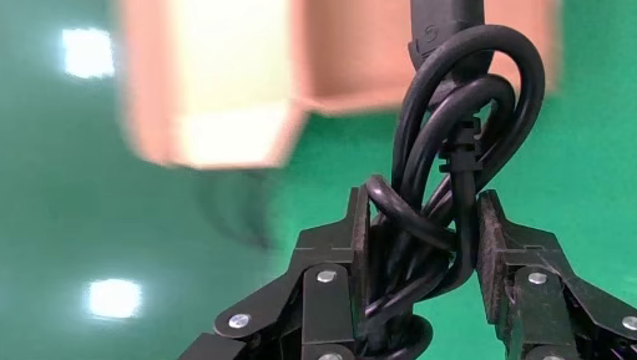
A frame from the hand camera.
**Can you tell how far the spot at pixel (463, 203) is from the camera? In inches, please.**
6.0 inches.

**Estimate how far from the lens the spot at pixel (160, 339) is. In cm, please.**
Close to 55.1 centimetres.

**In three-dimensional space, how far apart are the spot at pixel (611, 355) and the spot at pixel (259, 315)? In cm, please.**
Just about 7.2 centimetres.

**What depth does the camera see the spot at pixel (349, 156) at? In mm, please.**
About 454 millimetres from the camera.

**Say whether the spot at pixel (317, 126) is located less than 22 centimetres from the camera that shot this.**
No

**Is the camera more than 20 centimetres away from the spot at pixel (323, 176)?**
Yes

